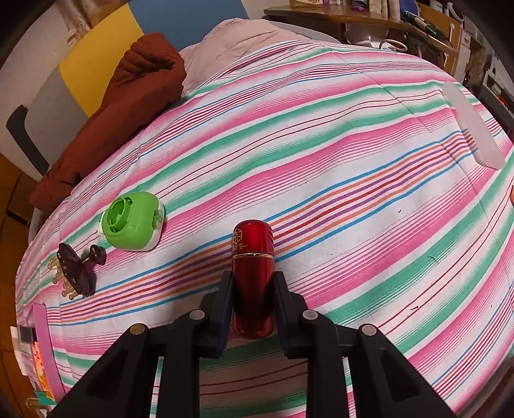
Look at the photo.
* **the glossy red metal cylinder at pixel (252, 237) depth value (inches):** 4.5
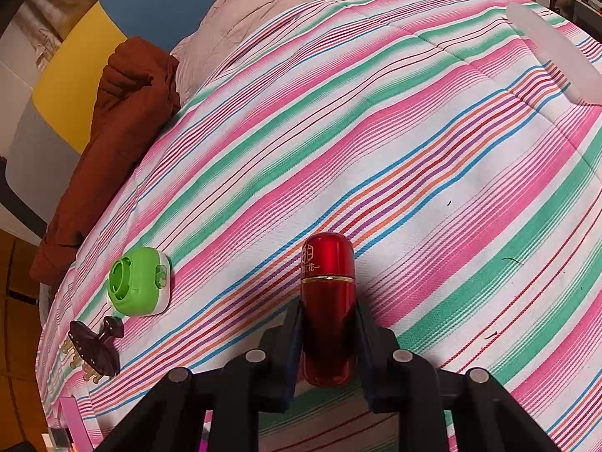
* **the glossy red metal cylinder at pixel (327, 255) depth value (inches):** 4.5
